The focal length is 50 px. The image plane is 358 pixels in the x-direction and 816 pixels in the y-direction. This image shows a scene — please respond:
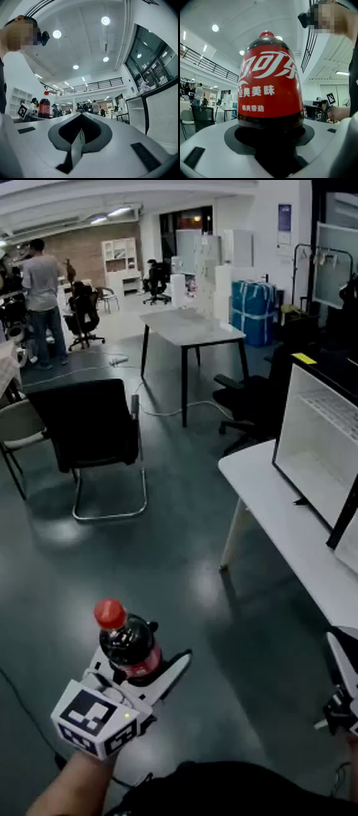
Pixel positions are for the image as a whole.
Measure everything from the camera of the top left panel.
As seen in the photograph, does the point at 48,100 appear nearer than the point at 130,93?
Yes

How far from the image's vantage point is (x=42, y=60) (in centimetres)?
325.1

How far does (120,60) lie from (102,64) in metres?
1.719

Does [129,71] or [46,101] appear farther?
[129,71]

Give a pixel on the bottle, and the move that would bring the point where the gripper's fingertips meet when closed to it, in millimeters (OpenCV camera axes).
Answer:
(43, 106), offset (-214, 49, 107)

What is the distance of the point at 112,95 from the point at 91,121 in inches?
250.33

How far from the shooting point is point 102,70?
5643mm

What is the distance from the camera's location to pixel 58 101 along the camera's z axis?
577.3 cm

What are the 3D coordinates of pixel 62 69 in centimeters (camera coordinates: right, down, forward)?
(-259.0, -201.6, 464.3)

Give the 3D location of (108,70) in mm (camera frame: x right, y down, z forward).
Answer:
(2227, -2130, 5719)

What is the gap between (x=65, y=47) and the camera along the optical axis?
10.054 ft

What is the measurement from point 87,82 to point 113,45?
4.185m

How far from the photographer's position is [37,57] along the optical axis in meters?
2.862

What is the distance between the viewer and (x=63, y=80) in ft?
19.334

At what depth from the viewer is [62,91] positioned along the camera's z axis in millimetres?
6164

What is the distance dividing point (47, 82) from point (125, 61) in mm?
9045

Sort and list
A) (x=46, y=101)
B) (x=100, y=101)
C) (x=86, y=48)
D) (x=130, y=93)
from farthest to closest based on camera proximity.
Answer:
(x=100, y=101)
(x=130, y=93)
(x=86, y=48)
(x=46, y=101)

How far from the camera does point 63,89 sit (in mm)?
6245
